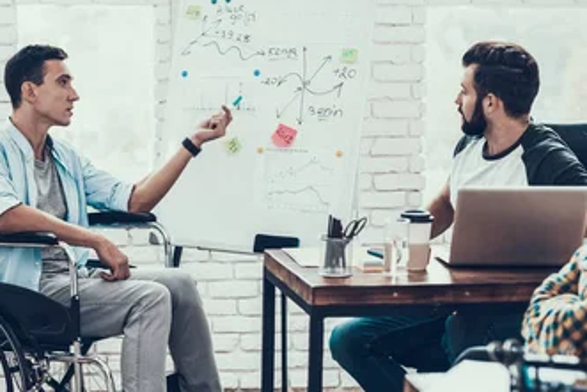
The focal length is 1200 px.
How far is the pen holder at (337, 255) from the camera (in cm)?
270.7
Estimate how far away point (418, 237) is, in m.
2.773
